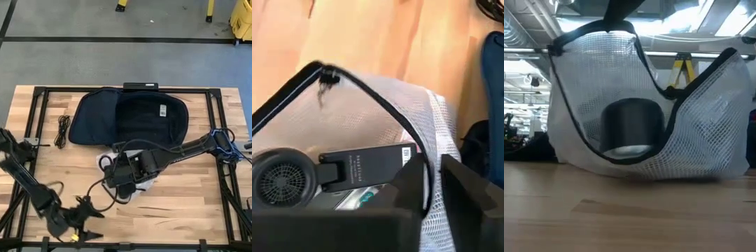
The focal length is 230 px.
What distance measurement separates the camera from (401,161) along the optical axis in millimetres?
223

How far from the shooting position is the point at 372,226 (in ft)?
0.114

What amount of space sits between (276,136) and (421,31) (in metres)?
0.223

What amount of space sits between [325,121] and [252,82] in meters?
0.080

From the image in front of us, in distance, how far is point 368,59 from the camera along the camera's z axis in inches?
11.27

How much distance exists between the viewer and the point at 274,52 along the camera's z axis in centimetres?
25.9

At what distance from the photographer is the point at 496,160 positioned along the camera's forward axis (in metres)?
0.237

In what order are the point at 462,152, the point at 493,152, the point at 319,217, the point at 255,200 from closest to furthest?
1. the point at 319,217
2. the point at 255,200
3. the point at 493,152
4. the point at 462,152

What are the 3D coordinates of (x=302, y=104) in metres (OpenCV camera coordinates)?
(-0.081, -0.023, 0.261)

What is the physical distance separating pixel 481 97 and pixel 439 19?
131 millimetres

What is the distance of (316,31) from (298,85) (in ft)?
0.220

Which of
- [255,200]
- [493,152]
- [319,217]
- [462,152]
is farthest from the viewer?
[462,152]

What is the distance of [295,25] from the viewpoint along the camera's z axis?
0.875ft

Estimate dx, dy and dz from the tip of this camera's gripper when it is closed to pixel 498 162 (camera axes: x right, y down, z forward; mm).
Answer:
(107, 22, 130)

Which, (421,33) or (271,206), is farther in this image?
(421,33)

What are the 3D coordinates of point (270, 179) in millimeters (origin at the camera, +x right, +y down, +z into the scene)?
(-76, 38, 174)

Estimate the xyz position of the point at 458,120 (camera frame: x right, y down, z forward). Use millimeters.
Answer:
(117, -8, 316)

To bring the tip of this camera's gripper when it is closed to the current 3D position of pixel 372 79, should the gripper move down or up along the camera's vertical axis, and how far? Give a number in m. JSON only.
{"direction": "up", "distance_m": 0.075}

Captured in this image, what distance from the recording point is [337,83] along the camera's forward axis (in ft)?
0.891

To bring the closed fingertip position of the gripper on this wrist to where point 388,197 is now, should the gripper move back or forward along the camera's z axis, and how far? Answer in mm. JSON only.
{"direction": "back", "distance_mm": 42}

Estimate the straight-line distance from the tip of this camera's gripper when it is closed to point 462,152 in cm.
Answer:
21.6

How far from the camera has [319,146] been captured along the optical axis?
10.30 inches

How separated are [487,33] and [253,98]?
1.104 feet

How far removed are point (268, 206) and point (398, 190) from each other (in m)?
0.134

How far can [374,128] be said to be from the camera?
27.5 centimetres

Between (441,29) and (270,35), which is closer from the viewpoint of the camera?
(270,35)

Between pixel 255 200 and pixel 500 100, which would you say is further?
pixel 500 100
